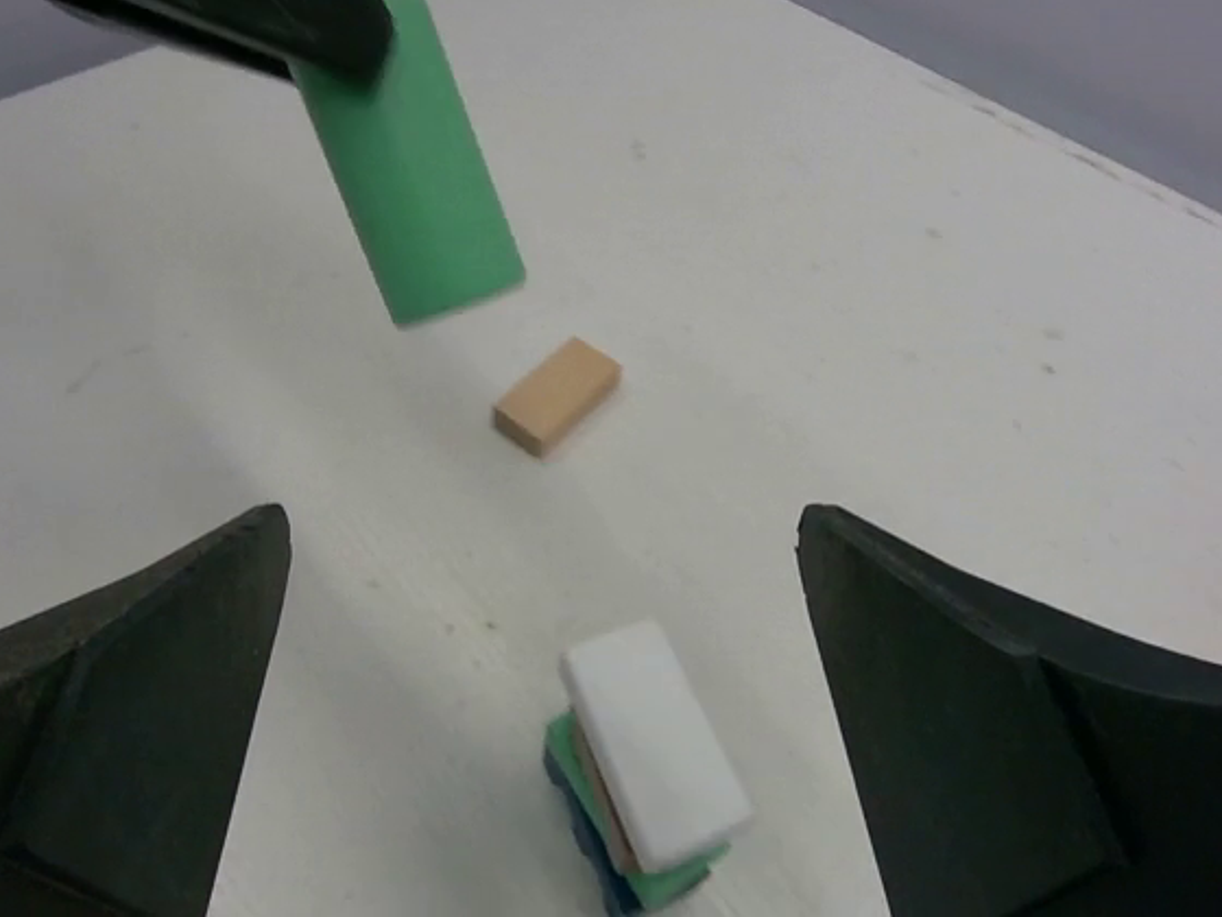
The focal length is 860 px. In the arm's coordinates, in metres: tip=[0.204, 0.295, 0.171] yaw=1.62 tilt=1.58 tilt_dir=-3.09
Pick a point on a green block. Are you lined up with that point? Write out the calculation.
Green block: pixel (398, 140)
Spot straight below the gripper: (529, 815)
Gap right in the picture ~ -0.033 m
Gap up in the picture ~ 0.068 m
Picture right, in the arm's axes = (cos(yaw), sin(yaw)) = (cos(1.62), sin(1.62)) = (-0.049, 0.999)
Picture up, in the arm's axes = (-sin(yaw), cos(yaw)) = (-0.999, -0.049)
Move = gap right * picture right + gap up * picture up = -0.033 * (-0.049, 0.999) + 0.068 * (-0.999, -0.049) = (-0.066, -0.036) m
Goal = tip + move = (0.204, 0.295) + (-0.066, -0.036) = (0.138, 0.259) m
Distance to move = sqrt((-0.066)**2 + (-0.036)**2) = 0.075 m
Lined up (within 0.02 m)? 0.075 >= 0.02, so no
